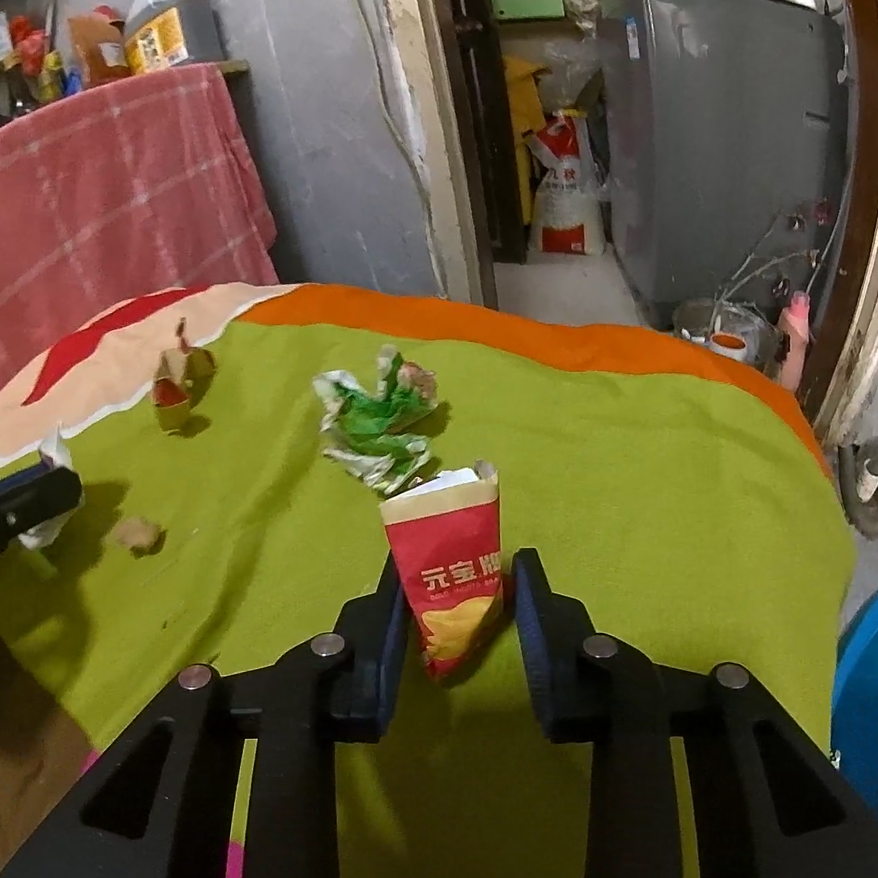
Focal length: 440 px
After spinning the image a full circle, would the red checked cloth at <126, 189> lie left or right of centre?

Left

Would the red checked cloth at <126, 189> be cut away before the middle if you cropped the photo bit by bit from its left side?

Yes

